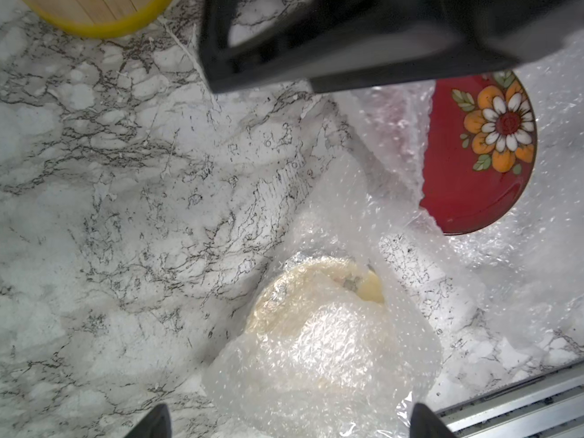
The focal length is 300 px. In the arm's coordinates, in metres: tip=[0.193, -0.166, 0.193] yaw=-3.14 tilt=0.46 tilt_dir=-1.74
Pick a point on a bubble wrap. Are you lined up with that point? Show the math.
Bubble wrap: at (335, 352)
Spot straight below the gripper: (268, 308)
Gap right in the image ≈ 0.050 m
Gap up in the image ≈ -0.026 m
Image right, in the arm's axes = (cos(yaw), sin(yaw)) = (cos(-3.14), sin(-3.14)) = (-1.000, -0.002)
Image up, in the arm's axes = (-sin(yaw), cos(yaw)) = (0.002, -1.000)
Move = gap right × image right + gap up × image up = 0.050 × (-1.000, -0.002) + (-0.026) × (0.002, -1.000) = (-0.050, 0.026) m
Target = tip + move = (0.193, -0.166) + (-0.050, 0.026) = (0.143, -0.140) m
Distance to move = √((-0.050)² + 0.026²) = 0.056 m
Lined up (within 0.02 m)? 0.056 ≥ 0.02, so no
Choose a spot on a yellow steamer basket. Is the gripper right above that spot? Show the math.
Yellow steamer basket: at (97, 7)
Spot straight below the gripper: (268, 308)
Gap right in the image ≈ -0.135 m
Gap up in the image ≈ 0.227 m
Image right, in the arm's axes = (cos(yaw), sin(yaw)) = (cos(-3.14), sin(-3.14)) = (-1.000, -0.002)
Image up, in the arm's axes = (-sin(yaw), cos(yaw)) = (0.002, -1.000)
Move = gap right × image right + gap up × image up = -0.135 × (-1.000, -0.002) + 0.227 × (0.002, -1.000) = (0.135, -0.227) m
Target = tip + move = (0.193, -0.166) + (0.135, -0.227) = (0.328, -0.393) m
Distance to move = √(0.135² + (-0.227)²) = 0.264 m
Lined up (within 0.02 m)? 0.264 ≥ 0.02, so no
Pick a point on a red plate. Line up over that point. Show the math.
Red plate: at (480, 152)
Spot straight below the gripper: (268, 308)
Gap right in the image ≈ 0.199 m
Gap up in the image ≈ 0.133 m
Image right, in the arm's axes = (cos(yaw), sin(yaw)) = (cos(-3.14), sin(-3.14)) = (-1.000, -0.002)
Image up, in the arm's axes = (-sin(yaw), cos(yaw)) = (0.002, -1.000)
Move = gap right × image right + gap up × image up = 0.199 × (-1.000, -0.002) + 0.133 × (0.002, -1.000) = (-0.199, -0.133) m
Target = tip + move = (0.193, -0.166) + (-0.199, -0.133) = (-0.006, -0.299) m
Distance to move = √((-0.199)² + (-0.133)²) = 0.239 m
Lined up before the move (within 0.02 m)? 0.239 ≥ 0.02, so no
